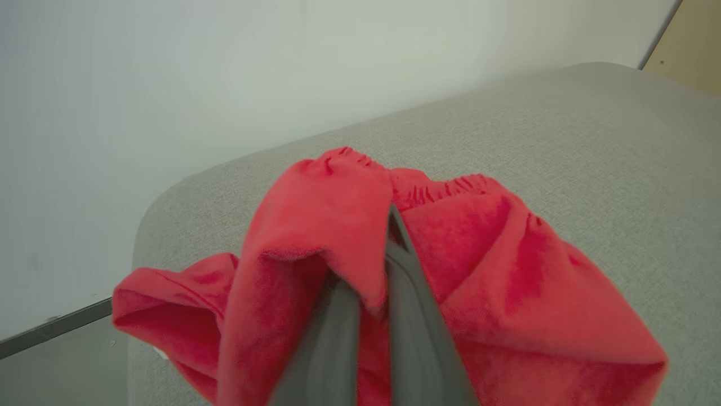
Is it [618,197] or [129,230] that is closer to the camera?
[618,197]

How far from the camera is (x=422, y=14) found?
0.46 metres

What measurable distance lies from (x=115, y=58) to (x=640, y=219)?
608mm

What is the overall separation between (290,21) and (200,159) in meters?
0.26

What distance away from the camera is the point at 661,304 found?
206 millimetres

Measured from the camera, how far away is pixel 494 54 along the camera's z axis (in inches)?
23.24

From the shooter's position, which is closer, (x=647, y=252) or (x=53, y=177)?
(x=647, y=252)

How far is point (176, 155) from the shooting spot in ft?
1.45

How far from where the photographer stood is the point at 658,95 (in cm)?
44.6

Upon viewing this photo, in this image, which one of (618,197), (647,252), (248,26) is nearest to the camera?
(647,252)

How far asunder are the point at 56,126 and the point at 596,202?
25.51 inches

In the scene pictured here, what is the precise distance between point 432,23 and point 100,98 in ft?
1.67

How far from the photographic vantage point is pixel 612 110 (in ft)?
1.37

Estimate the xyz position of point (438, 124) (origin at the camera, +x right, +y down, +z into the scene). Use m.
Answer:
(0.108, -0.105, 0.377)

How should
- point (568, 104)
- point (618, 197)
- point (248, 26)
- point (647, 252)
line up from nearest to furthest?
point (647, 252) < point (618, 197) < point (248, 26) < point (568, 104)

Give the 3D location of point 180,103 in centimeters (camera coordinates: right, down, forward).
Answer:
(-25.4, -14.0, 39.1)

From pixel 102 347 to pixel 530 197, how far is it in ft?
2.39

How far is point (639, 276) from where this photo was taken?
8.79 inches

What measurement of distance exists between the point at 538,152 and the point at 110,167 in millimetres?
601

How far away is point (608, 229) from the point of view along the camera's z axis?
0.846 feet

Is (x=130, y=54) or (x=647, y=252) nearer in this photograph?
(x=647, y=252)

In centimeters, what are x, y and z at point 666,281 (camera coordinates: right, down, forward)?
(25.8, 6.7, 21.9)

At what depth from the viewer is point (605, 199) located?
0.932 ft
